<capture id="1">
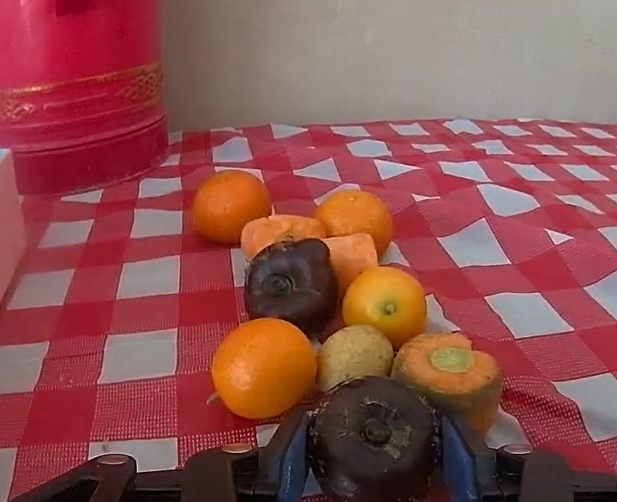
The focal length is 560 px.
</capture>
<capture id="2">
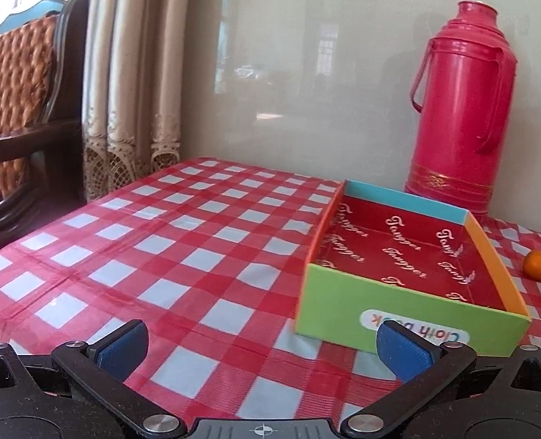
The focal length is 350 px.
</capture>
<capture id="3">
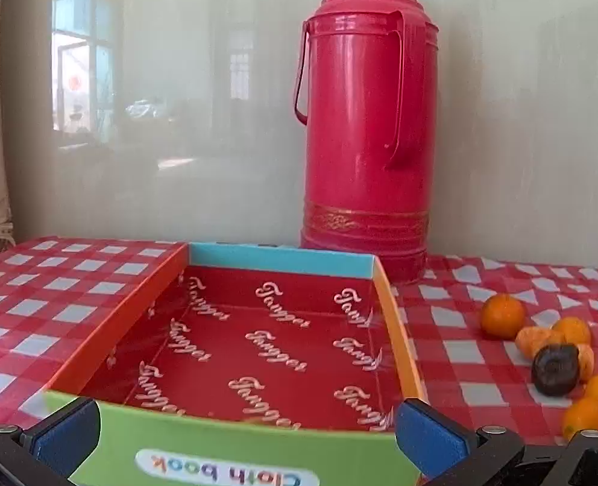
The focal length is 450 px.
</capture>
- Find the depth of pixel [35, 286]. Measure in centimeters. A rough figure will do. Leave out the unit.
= 42
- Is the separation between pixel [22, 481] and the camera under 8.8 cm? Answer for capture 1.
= no
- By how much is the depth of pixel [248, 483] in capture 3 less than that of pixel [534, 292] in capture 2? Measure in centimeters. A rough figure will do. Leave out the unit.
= 16
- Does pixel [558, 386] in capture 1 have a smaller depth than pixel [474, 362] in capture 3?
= yes
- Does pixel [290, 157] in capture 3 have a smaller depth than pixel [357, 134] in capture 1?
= no
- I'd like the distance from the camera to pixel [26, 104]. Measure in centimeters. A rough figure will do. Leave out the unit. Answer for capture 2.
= 63
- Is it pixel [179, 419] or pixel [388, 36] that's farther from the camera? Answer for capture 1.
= pixel [388, 36]
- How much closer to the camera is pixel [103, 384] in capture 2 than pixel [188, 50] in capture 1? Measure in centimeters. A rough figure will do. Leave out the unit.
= 42
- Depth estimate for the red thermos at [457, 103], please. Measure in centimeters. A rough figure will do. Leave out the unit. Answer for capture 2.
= 42
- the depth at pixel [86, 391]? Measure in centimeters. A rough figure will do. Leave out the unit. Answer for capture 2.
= 7
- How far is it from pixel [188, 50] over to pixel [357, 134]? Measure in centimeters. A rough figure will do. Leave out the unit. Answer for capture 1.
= 18
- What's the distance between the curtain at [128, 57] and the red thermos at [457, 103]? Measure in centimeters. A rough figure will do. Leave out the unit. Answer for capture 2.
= 56
